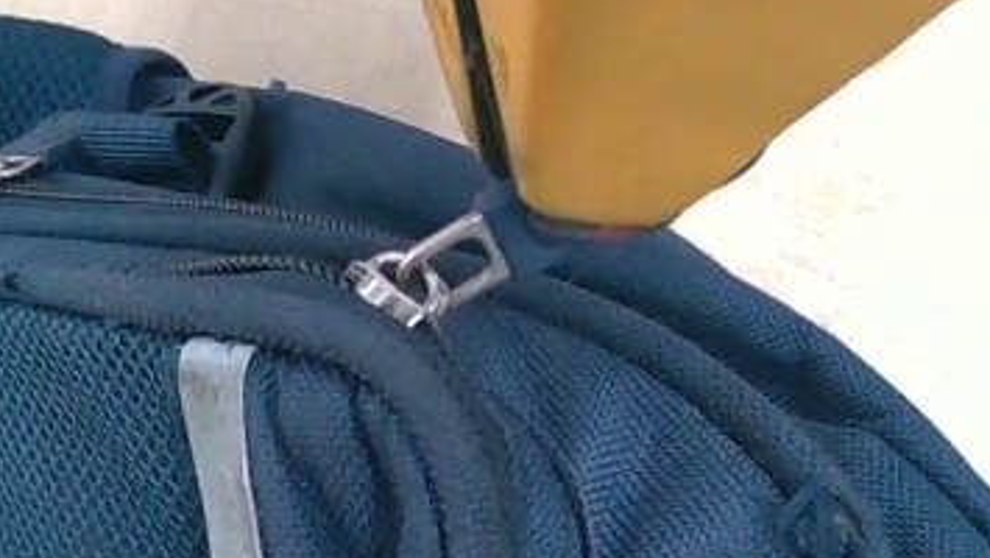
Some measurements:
The real-world length of the metal zipper slider located at (397, 283) comes to approximately 1.4 cm.
The actual distance between the bag located at (138, 548) and the grey strip located at (210, 366) is close to 2.5 cm.
